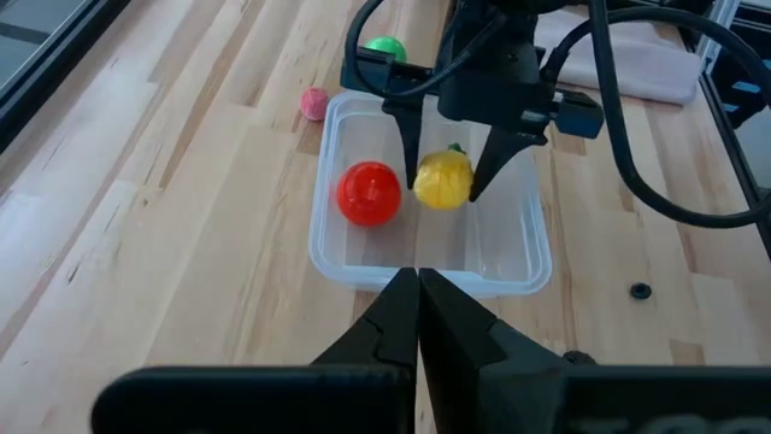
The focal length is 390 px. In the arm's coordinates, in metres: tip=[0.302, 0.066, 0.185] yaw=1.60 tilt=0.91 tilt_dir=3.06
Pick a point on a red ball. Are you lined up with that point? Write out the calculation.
Red ball: at (368, 194)
Going straight down, the gripper lands at: (367, 394)
Gap right in the image ≈ -0.007 m
Gap up in the image ≈ 0.148 m
Image right, in the arm's axes = (cos(yaw), sin(yaw)) = (cos(1.60), sin(1.60)) = (-0.029, 1.000)
Image up, in the arm's axes = (-sin(yaw), cos(yaw)) = (-1.000, -0.029)
Move = gap right * image right + gap up * image up = -0.007 * (-0.029, 1.000) + 0.148 * (-1.000, -0.029) = (-0.148, -0.011) m
New position = tip + move = (0.302, 0.066) + (-0.148, -0.011) = (0.154, 0.055) m
Length of the move = sqrt((-0.148)^2 + (-0.011)^2) = 0.148 m
Lined up (within 0.02 m)? 0.148 >= 0.02, so no
